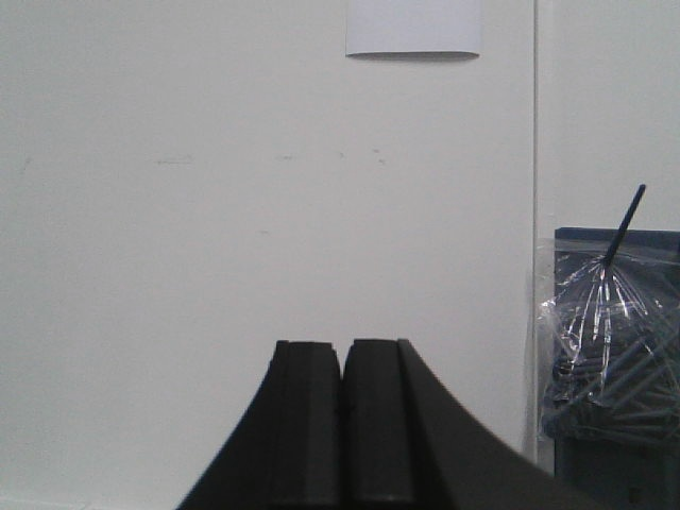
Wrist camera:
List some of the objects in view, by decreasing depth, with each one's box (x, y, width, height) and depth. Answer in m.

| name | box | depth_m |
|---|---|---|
| white paper sheet | [346, 0, 135, 55] | 0.820 |
| black stick | [602, 184, 44, 84] | 0.741 |
| clear plastic bag | [539, 241, 141, 205] | 0.679 |

